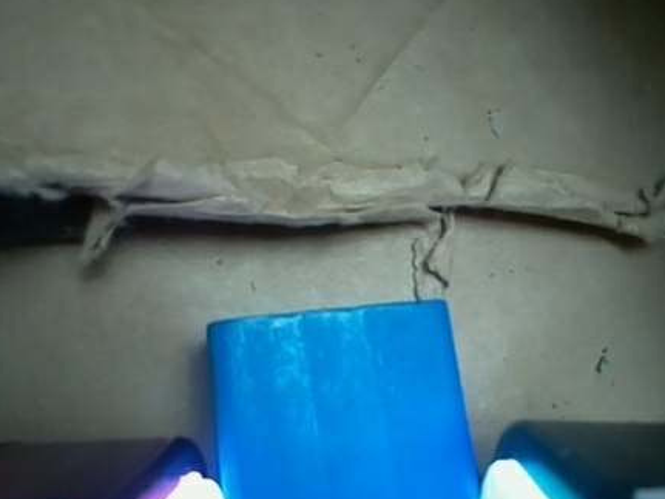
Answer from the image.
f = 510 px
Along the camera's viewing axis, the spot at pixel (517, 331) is 8 centimeters out.
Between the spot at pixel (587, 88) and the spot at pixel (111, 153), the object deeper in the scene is the spot at pixel (587, 88).
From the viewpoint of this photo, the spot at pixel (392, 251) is 8 centimeters away.
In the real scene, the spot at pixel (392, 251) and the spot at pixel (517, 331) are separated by 2 centimeters, point to point.
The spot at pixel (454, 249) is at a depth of 8 centimeters.
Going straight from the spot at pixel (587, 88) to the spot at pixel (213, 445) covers 8 centimeters.
